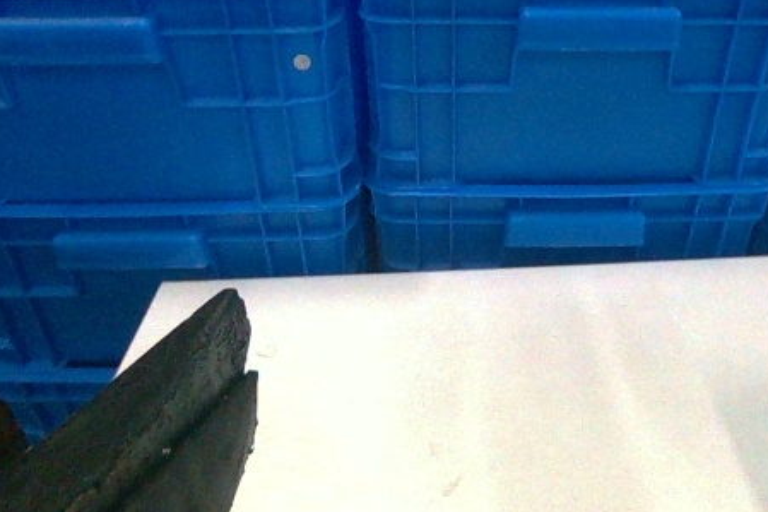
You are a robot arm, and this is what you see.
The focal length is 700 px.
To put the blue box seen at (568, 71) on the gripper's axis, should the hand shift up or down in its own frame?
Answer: Down.
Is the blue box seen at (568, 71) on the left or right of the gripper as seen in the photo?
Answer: Right.
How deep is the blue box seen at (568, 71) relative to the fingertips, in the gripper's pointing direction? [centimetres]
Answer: 35.7 cm.
